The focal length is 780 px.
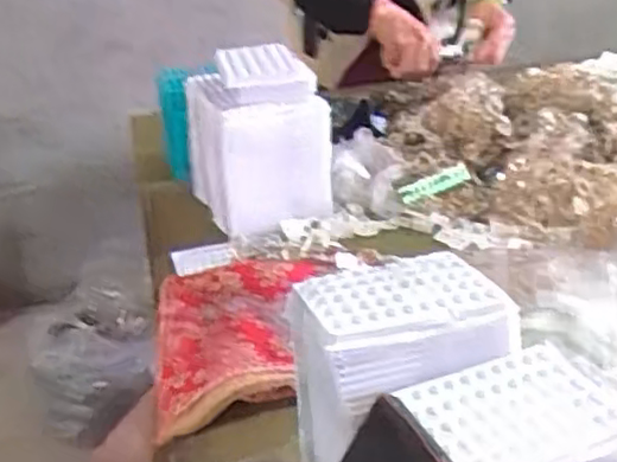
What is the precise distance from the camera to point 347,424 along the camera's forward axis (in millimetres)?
486

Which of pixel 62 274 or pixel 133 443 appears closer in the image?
pixel 133 443

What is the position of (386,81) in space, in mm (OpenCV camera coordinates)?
(144, -278, 1459)

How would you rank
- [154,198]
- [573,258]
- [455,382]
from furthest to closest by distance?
[154,198]
[573,258]
[455,382]

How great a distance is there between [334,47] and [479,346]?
1.02m

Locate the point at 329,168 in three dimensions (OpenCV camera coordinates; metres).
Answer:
(0.024, -0.073, 0.924)

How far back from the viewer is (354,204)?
975 millimetres

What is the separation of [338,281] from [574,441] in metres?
0.18

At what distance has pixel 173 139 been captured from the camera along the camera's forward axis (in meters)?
1.14

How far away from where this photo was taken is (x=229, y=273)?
805 mm

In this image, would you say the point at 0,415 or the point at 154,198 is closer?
the point at 154,198

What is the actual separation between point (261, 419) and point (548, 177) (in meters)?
0.46

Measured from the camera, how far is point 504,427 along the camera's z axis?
0.44 m

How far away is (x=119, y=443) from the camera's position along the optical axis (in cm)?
126.6

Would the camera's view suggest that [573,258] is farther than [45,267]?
No

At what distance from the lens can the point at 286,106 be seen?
87.6 cm

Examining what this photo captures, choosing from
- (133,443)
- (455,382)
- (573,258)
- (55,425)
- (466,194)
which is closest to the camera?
(455,382)

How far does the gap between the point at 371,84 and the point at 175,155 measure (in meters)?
0.48

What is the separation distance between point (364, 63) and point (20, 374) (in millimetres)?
1023

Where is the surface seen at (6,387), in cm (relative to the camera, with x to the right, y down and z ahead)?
(-67.0, 34.9, 171.8)

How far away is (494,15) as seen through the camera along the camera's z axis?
4.053 feet

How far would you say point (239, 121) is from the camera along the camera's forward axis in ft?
2.90

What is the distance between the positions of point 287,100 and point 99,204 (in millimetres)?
1208
